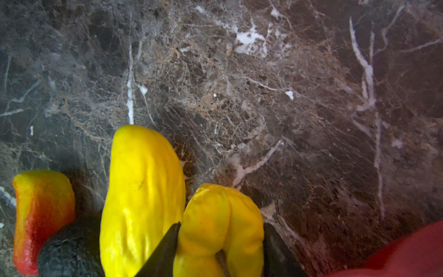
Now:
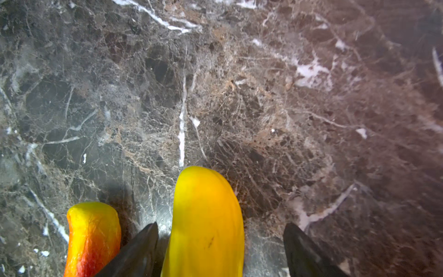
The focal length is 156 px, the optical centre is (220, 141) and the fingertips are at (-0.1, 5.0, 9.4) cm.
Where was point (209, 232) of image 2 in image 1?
[139, 177]
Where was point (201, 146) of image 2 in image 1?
[149, 112]
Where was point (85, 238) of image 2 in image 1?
[31, 199]
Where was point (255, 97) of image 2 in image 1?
[198, 64]
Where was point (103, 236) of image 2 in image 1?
[53, 198]
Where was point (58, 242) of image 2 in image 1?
[12, 214]
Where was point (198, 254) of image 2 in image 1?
[129, 195]
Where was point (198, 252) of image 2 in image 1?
[129, 194]
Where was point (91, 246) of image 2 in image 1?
[39, 207]
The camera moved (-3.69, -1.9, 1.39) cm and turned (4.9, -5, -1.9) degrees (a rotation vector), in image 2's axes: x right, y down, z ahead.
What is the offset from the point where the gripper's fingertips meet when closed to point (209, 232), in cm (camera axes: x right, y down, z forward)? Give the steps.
In image 1: (139, 177)
Lens distortion: small
With the camera's turn undone = (139, 177) rotated by (-4.9, 5, 1.9) degrees = (153, 187)
Shift in x = 153 - 209 = -56 px
Pixels from centre = 153 - 220 = -67 px
Depth = (focal length * move right - pixels from centre * move ahead) / shift = (156 * (-3.69) - (-67) * 1.39) / (-56) = (-575.64 - (-93.13)) / (-56) = -482.51 / (-56) = 8.6 cm
Right of the camera: about -0.6 cm
Down from the camera: about 4.7 cm
From the fingertips = (right, down, depth) - fingertips = (-0.6, 4.7, 8.6) - (-0.1, 5.0, 9.4) = (-0.5, -0.3, -0.8) cm
Between the fingers? yes
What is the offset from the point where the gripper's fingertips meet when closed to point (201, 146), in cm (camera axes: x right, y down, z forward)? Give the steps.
In image 1: (149, 112)
Lens distortion: small
With the camera's turn undone = (149, 112) rotated by (-4.9, 5, 1.9) degrees = (166, 124)
Shift in x = 166 - 201 = -35 px
Pixels from centre = 166 - 220 = -54 px
Depth = (focal length * move right - pixels from centre * move ahead) / shift = (156 * (-3.69) - (-54) * 1.39) / (-35) = (-575.64 - (-75.06)) / (-35) = -500.58 / (-35) = 14.3 cm
Right of the camera = (x - centre x) * depth / focal length = (201 - 220) * 14.3 / 156 = -1.7 cm
Down from the camera = (y - centre y) * depth / focal length = (146 - 141) * 14.3 / 156 = 0.5 cm
From the fingertips = (right, down, depth) - fingertips = (-1.7, 0.5, 14.3) - (-0.1, 5.0, 9.4) = (-1.6, -4.5, 4.9) cm
Between the fingers? no
